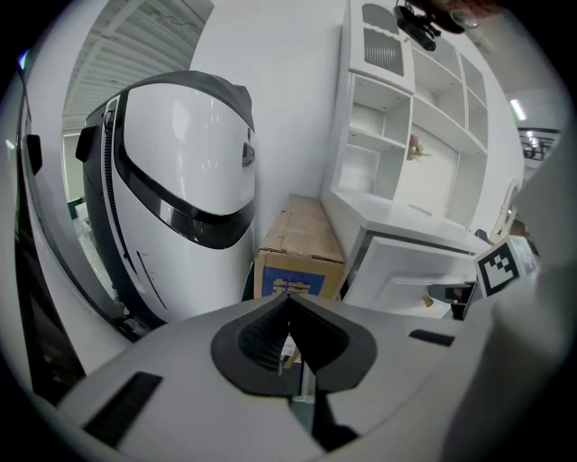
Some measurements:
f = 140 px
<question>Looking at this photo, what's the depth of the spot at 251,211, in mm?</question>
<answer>575 millimeters</answer>
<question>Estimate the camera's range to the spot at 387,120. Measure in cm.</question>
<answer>50.5 centimeters</answer>
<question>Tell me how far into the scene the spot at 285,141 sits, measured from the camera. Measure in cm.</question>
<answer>66.4 centimeters</answer>
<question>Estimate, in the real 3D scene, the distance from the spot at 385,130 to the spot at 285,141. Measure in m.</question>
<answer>0.548 meters</answer>
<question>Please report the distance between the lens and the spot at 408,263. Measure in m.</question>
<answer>0.198 meters</answer>
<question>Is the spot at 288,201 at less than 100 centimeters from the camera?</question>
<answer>yes</answer>
